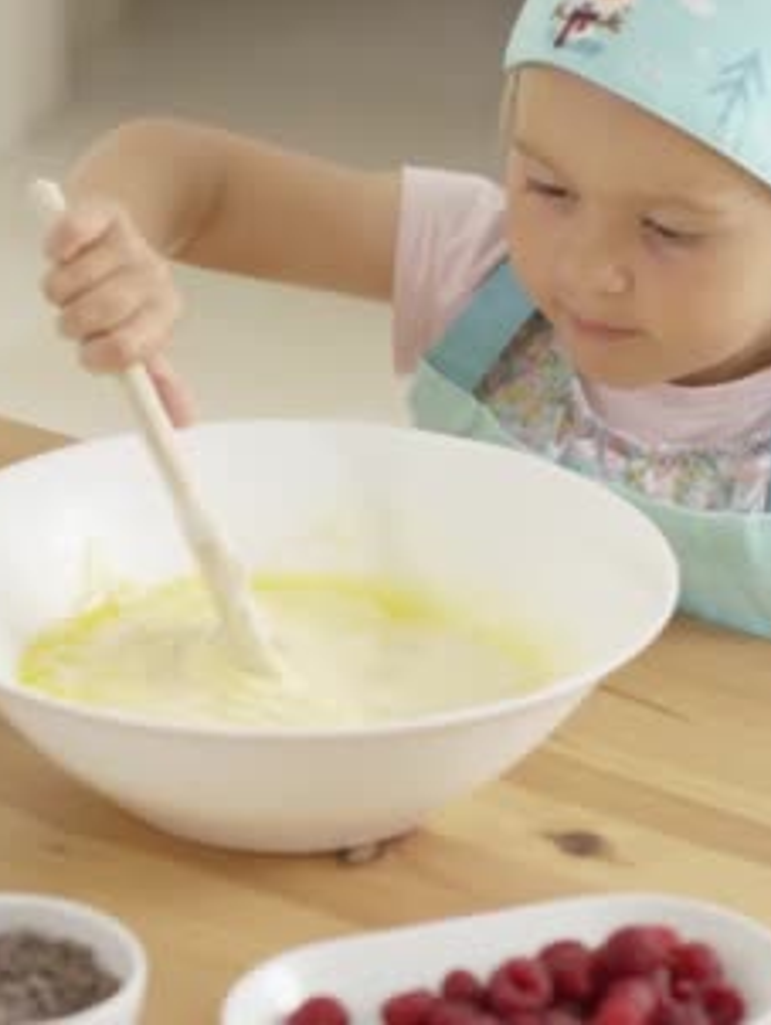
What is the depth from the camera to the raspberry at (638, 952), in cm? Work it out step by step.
Edge pixels: (597, 954), (679, 943)
Actual size across the view ≈ 2.8 cm
Size in pixels = sqrt((679 - 597)^2 + (954 - 943)^2) = 83 px
Focal length ≈ 3020 px
Distance = focal length * actual size / size in pixels = 3020 * 2.8 / 83 = 101.9 cm
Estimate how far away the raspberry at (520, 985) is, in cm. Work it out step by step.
Edge pixels: (486, 986), (552, 986)
Actual size across the view ≈ 2.2 cm
Size in pixels = 552 - 486 = 66 px
Distance = focal length * actual size / size in pixels = 3020 * 2.2 / 66 = 100.7 cm
